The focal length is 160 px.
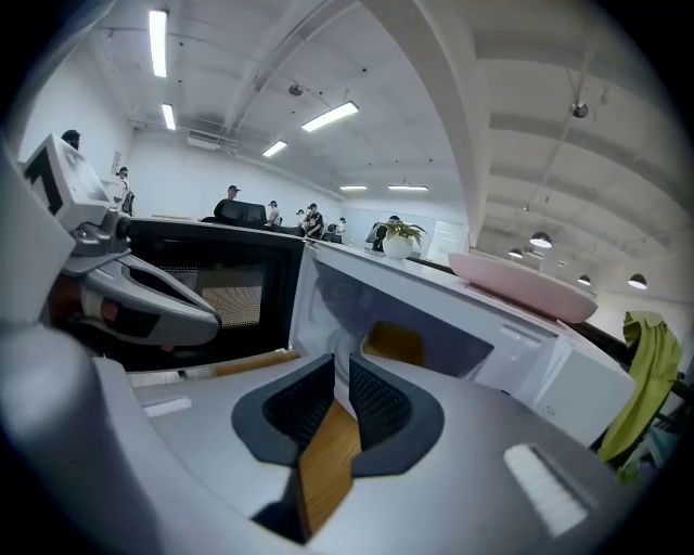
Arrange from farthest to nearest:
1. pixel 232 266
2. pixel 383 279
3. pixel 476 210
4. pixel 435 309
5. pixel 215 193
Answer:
pixel 215 193
pixel 476 210
pixel 232 266
pixel 383 279
pixel 435 309

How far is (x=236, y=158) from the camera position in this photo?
134.31 inches

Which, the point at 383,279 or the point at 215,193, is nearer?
the point at 383,279

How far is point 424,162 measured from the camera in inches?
138.71

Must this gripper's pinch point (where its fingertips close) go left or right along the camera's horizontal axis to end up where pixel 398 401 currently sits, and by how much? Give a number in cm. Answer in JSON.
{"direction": "right", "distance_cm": 3.1}

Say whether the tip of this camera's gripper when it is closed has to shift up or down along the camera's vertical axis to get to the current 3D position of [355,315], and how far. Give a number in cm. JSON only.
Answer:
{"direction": "down", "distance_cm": 6.9}

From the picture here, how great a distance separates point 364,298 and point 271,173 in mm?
5351

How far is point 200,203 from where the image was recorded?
3069 mm

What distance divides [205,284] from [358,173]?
596.6 centimetres

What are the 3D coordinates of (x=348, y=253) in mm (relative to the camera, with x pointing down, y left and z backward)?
(-27, -3, -218)

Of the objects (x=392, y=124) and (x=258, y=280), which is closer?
(x=258, y=280)

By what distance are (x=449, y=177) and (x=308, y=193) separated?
4.367 metres

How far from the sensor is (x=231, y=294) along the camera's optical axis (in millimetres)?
233

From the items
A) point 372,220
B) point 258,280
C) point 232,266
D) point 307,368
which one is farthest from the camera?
point 372,220

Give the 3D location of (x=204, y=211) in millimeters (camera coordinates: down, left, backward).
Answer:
(-1545, 3569, -3197)

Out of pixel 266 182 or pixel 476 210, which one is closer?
pixel 476 210

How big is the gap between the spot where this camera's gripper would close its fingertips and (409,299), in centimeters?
9.2

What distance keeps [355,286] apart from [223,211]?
1045mm

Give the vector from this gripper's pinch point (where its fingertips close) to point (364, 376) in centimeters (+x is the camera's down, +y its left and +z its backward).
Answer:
(0.6, -1.8, 2.3)

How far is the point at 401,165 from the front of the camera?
400.1 cm

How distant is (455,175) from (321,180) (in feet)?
14.065

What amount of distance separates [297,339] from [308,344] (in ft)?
0.081

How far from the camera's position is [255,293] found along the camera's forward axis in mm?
262

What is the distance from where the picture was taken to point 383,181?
198.06 inches

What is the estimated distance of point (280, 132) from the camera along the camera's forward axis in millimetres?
3201

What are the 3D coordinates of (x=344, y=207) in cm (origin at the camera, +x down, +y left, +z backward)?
(-252.6, 6.9, -601.7)

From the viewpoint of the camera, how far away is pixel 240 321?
25.5cm
